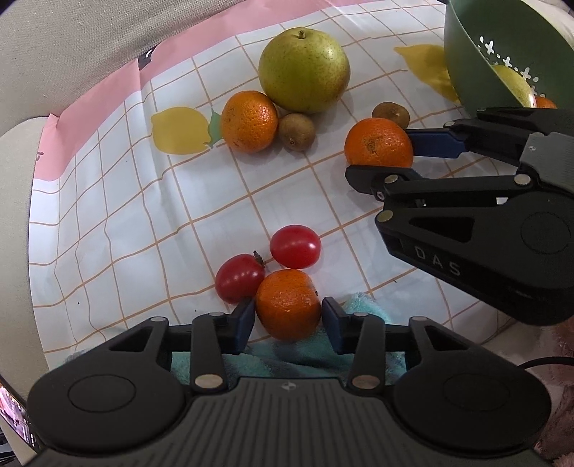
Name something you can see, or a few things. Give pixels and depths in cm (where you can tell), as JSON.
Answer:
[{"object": "fluffy teal towel", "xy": [362, 305]}, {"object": "round orange pitted-peel mandarin", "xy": [288, 305], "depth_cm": 13.4}]

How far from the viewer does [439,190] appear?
0.090m

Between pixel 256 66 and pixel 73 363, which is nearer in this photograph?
pixel 73 363

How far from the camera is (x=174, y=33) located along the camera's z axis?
25.1cm

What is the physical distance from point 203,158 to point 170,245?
0.072m

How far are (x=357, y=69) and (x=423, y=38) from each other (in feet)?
0.316

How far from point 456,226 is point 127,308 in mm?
220

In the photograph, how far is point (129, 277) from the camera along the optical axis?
188mm

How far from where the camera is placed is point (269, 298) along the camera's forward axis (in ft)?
0.450

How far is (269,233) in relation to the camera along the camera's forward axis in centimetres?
18.7

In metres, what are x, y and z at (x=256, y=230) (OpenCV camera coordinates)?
(-0.022, -0.007, 0.188)

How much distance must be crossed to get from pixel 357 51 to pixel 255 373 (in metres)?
0.264

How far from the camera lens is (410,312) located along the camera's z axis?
17.1cm

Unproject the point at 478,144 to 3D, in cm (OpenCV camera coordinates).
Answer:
(10.7, -5.4, 11.6)

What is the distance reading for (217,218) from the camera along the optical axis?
191 mm

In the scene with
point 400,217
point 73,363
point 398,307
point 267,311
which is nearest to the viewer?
point 73,363

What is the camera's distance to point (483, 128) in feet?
0.341
